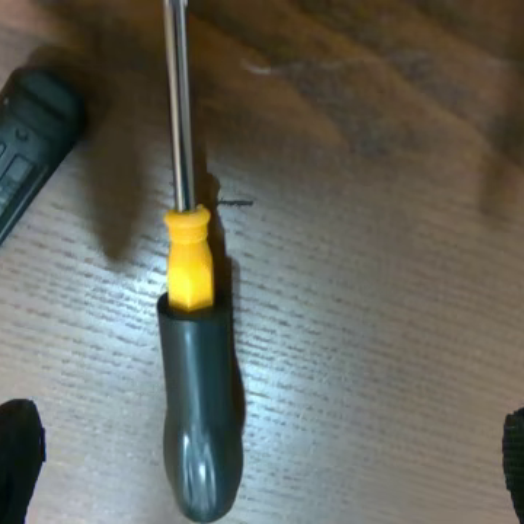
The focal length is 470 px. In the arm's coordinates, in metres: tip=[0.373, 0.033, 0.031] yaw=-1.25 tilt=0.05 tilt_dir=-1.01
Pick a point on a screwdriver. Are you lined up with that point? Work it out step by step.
Screwdriver: pixel (194, 312)
Spot straight below the gripper: (264, 317)
Error right in the image ≈ -0.017 m
Error up in the image ≈ 0.011 m
Image right, in the arm's axes = (cos(yaw), sin(yaw)) = (cos(-1.25), sin(-1.25)) = (0.315, -0.949)
Image up, in the arm's axes = (-sin(yaw), cos(yaw)) = (0.949, 0.315)
Move = error right · image right + error up · image up = -0.017 · (0.315, -0.949) + 0.011 · (0.949, 0.315) = (0.005, 0.020) m
Goal = tip + move = (0.373, 0.033) + (0.005, 0.020) = (0.378, 0.053) m
Distance to move = √(0.005² + 0.020²) = 0.021 m
Lined up (within 0.02 m)? 0.021 ≥ 0.02, so no
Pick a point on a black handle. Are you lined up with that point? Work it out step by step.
Black handle: pixel (32, 125)
Spot straight below the gripper: (264, 317)
Error right in the image ≈ -0.048 m
Error up in the image ≈ 0.054 m
Image right, in the arm's axes = (cos(yaw), sin(yaw)) = (cos(-1.25), sin(-1.25)) = (0.315, -0.949)
Image up, in the arm's axes = (-sin(yaw), cos(yaw)) = (0.949, 0.315)
Move = error right · image right + error up · image up = -0.048 · (0.315, -0.949) + 0.054 · (0.949, 0.315) = (0.036, 0.063) m
Goal = tip + move = (0.373, 0.033) + (0.036, 0.063) = (0.409, 0.096) m
Distance to move = √(0.036² + 0.063²) = 0.073 m
Lined up (within 0.02 m)? 0.073 ≥ 0.02, so no
